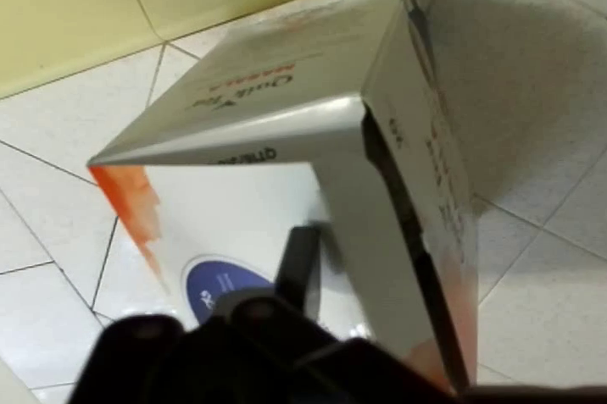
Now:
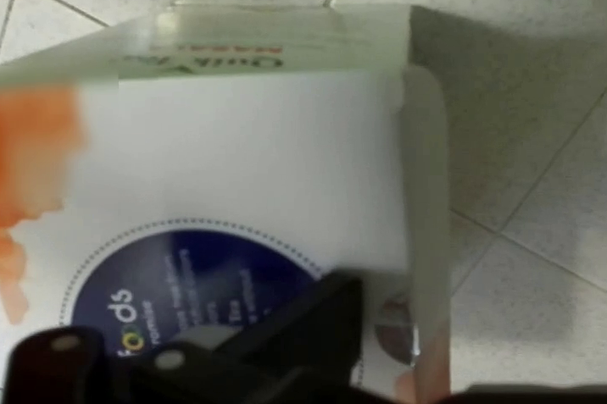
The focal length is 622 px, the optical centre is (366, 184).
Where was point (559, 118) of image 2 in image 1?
[592, 141]
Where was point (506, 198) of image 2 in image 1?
[548, 201]
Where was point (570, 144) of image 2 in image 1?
[600, 160]
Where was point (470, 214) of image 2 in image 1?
[518, 213]
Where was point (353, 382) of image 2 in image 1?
on the gripper
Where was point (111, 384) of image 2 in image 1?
on the gripper
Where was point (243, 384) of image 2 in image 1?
on the gripper
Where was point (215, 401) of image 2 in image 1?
on the gripper
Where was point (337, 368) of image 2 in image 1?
on the gripper
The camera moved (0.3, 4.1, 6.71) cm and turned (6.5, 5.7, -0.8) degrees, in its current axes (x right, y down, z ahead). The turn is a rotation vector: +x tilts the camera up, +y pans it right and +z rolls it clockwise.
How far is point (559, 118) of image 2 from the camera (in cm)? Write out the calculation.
Same point in image 1: (592, 141)
Lens distortion: small
Without the rotation = (592, 141) rotated by (-6.5, -5.7, 0.8) degrees = (524, 215)
Shift in y = 215 - 118 = 97 px
Pixels from centre = 215 - 184 = 31 px
Depth = (focal length * move down - pixels from centre * move ahead) / shift = (622 * 4.1 - 31 * 6.71) / 97 = (2550.2 - 208.01) / 97 = 2342.19 / 97 = 24.1 cm
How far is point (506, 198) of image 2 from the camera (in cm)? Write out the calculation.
Same point in image 1: (548, 201)
Lens distortion: small
Without the rotation = (548, 201) rotated by (-6.5, -5.7, 0.8) degrees = (483, 273)
Shift in y = 273 - 198 = 75 px
Pixels from centre = 273 - 184 = 89 px
Depth = (focal length * move down - pixels from centre * move ahead) / shift = (622 * 4.1 - 89 * 6.71) / 75 = (2550.2 - 597.19) / 75 = 1953.01 / 75 = 26.0 cm
